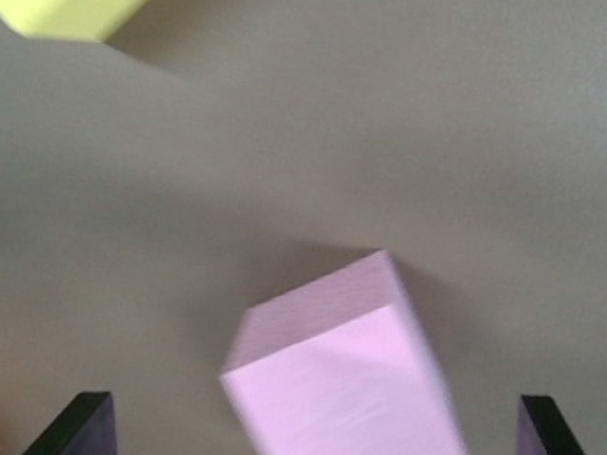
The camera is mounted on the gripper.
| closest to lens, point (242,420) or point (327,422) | point (327,422) |
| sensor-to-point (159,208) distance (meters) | 0.278 |
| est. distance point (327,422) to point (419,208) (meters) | 0.090 |
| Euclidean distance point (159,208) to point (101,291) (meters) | 0.043 |
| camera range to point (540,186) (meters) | 0.262 |
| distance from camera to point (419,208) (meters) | 0.268 |
